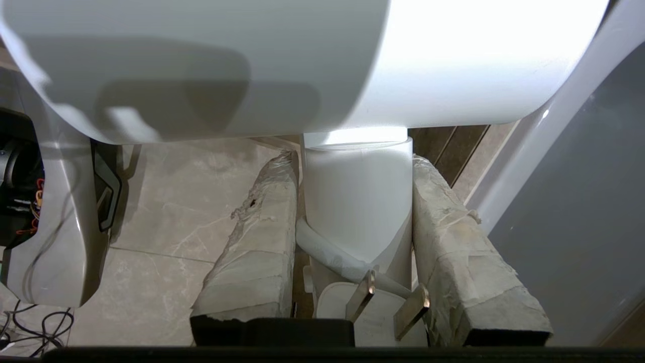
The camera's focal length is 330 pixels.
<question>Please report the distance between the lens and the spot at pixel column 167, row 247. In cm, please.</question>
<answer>74.8</answer>
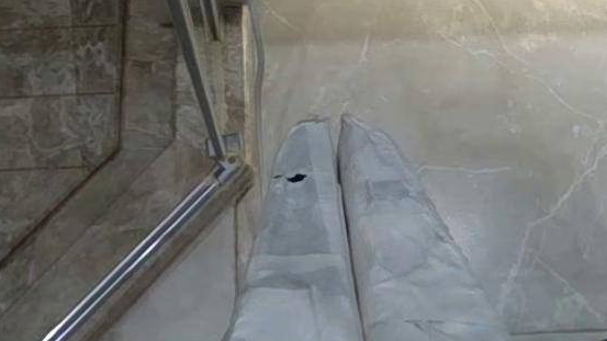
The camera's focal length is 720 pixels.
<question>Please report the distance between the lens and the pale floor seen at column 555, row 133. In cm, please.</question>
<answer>45.0</answer>
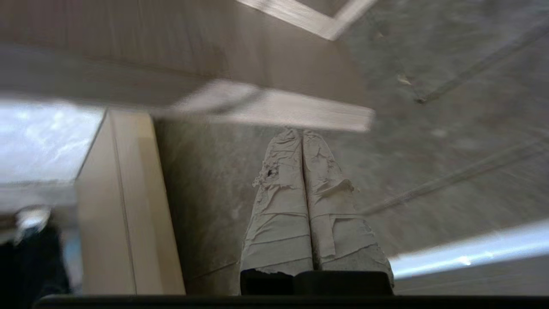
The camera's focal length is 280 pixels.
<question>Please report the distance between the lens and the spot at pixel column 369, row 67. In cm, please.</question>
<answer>31.4</answer>
